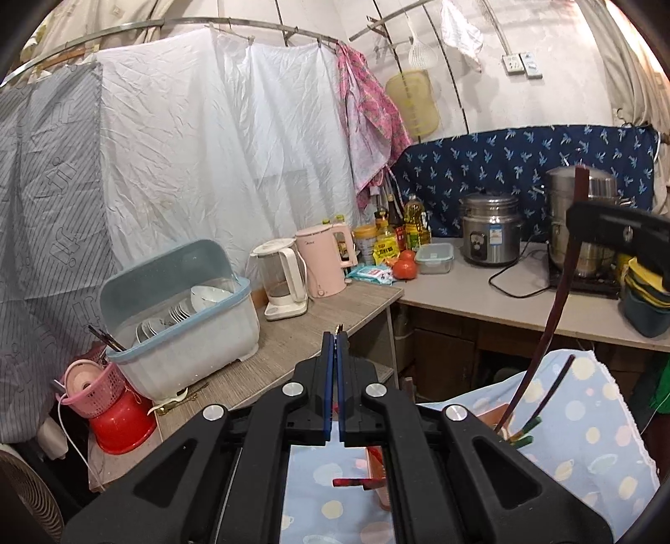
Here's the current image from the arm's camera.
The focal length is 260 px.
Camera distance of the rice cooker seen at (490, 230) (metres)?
0.784
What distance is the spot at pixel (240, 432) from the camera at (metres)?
0.064
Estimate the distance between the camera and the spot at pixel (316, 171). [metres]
1.044
